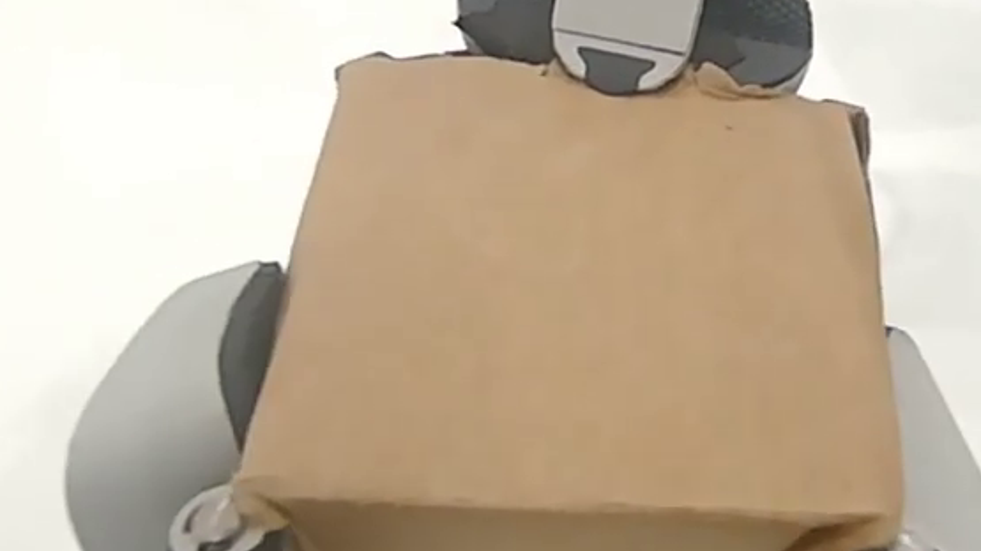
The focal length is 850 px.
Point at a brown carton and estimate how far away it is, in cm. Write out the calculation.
Position in the image: (570, 444)
Opposite edges: (265, 385), (895, 422)
Apparent span = √((895 - 265)² + (422 - 385)²) = 631 px
True span ≈ 6.9 cm
Depth = focal length × true span / apparent span = 850 × 6.9 / 631 = 9.3 cm
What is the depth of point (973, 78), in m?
0.436
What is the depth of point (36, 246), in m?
0.326
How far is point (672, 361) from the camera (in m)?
0.096
